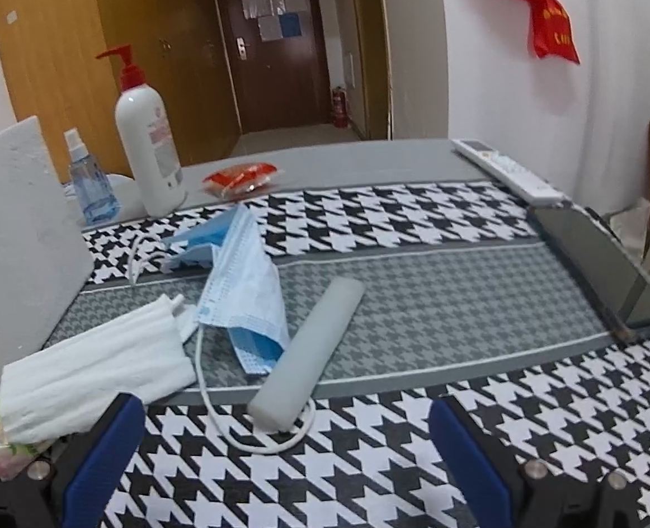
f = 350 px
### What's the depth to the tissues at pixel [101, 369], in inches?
5.9 inches or so.

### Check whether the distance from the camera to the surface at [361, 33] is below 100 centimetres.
no

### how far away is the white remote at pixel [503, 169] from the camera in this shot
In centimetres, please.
I'd estimate 34.9 centimetres.

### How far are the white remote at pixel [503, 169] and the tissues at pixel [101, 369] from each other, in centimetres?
My estimate is 41.9 centimetres.

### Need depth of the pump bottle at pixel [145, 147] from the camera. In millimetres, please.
Around 301 millimetres.

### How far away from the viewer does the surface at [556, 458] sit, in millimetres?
117 millimetres or so.

